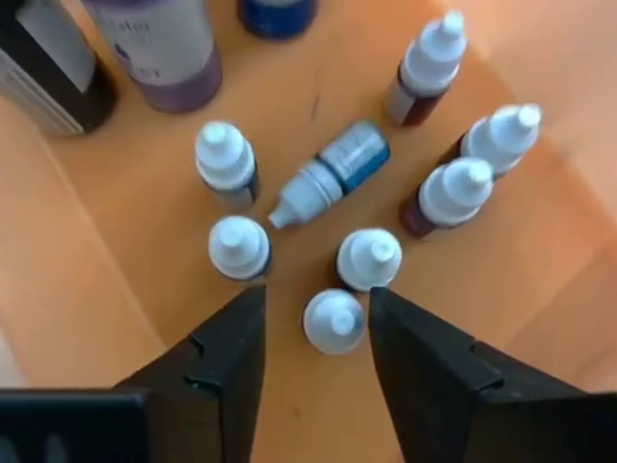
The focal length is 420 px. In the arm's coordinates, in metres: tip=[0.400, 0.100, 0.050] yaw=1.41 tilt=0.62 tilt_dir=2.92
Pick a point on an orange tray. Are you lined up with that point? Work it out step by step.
Orange tray: at (104, 278)
Going straight down, the gripper lands at: (324, 308)
Error right in the image ≈ -0.075 m
Error up in the image ≈ 0.015 m
Image right, in the arm's axes = (cos(yaw), sin(yaw)) = (cos(1.41), sin(1.41)) = (0.160, 0.987)
Image up, in the arm's axes = (-sin(yaw), cos(yaw)) = (-0.987, 0.160)
Move = error right · image right + error up · image up = -0.075 · (0.160, 0.987) + 0.015 · (-0.987, 0.160) = (-0.027, -0.072) m
New position = tip + move = (0.400, 0.100) + (-0.027, -0.072) = (0.373, 0.028) m
Distance to move = √((-0.027)² + (-0.072)²) = 0.077 m
Lined up (within 0.02 m)? 0.077 ≥ 0.02, so no
